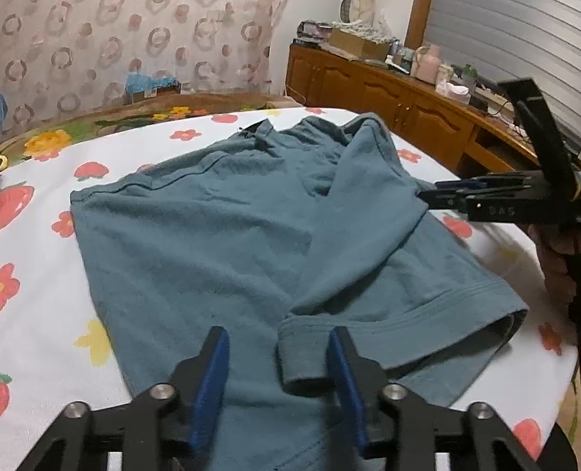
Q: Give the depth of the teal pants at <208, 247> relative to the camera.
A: 17.6 cm
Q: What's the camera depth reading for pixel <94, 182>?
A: 22.4 cm
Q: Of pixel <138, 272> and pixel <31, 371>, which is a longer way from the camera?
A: pixel <138, 272>
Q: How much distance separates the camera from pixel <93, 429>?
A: 5.5 cm
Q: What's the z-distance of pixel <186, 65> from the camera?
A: 166.0 cm
